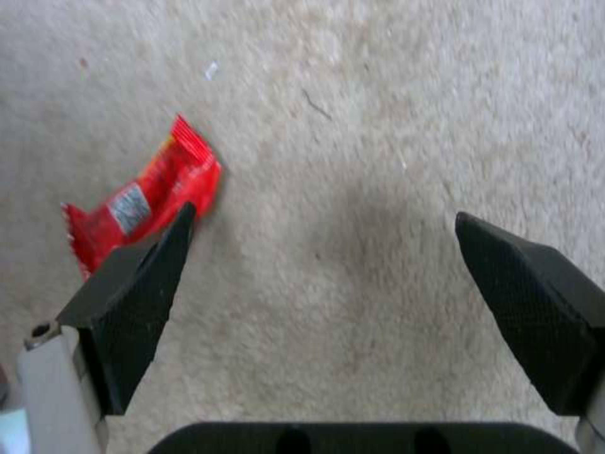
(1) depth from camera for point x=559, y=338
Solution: 7.5 cm
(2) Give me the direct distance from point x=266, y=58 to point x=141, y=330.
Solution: 11.3 cm
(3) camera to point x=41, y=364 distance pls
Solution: 6.4 cm
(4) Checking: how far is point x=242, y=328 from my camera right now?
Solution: 14.0 cm
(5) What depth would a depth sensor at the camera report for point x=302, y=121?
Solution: 15.3 cm
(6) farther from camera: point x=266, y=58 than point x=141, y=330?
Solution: yes
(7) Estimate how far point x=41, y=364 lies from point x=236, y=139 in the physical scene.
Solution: 10.3 cm
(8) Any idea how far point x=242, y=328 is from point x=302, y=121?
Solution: 8.0 cm
